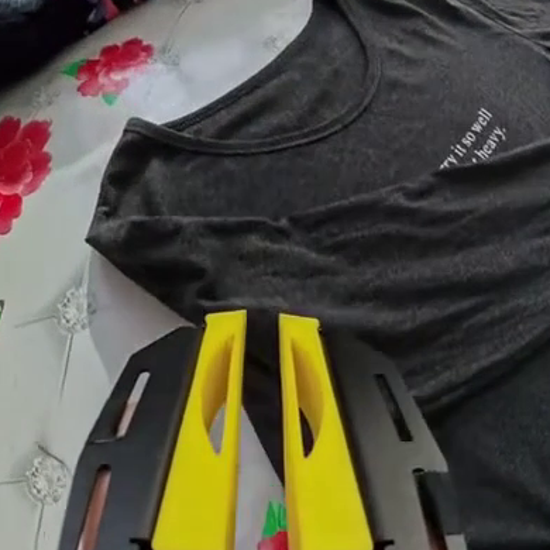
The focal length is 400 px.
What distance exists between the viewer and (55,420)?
245 millimetres

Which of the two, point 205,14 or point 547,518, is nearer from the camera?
point 547,518

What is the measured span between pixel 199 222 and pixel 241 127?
9.6cm

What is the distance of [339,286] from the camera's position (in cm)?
25.6

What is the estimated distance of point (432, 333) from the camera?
9.74 inches

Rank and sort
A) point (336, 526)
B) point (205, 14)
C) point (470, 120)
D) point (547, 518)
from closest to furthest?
point (336, 526), point (547, 518), point (470, 120), point (205, 14)

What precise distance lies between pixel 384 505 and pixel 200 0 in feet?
1.616

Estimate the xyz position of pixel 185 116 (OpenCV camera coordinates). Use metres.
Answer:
(-0.076, -0.137, 0.324)

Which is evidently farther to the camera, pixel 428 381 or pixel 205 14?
pixel 205 14

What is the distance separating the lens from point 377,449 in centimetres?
7.6

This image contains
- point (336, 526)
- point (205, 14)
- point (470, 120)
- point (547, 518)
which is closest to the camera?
point (336, 526)

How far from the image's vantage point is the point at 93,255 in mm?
287

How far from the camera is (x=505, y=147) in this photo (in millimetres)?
295

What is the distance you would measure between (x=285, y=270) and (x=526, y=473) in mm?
221

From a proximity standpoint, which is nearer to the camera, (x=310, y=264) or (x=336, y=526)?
(x=336, y=526)

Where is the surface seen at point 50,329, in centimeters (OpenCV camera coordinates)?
(-16.9, 3.7, 26.8)

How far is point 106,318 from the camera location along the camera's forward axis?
0.270 meters

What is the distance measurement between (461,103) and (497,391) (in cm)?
24.1

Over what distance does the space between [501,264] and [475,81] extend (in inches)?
7.34

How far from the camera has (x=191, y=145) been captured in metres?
0.307

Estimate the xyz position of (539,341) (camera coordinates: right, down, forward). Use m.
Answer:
(0.189, 0.043, 0.243)

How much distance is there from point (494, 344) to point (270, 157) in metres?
0.214

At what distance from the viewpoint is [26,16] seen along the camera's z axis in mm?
314
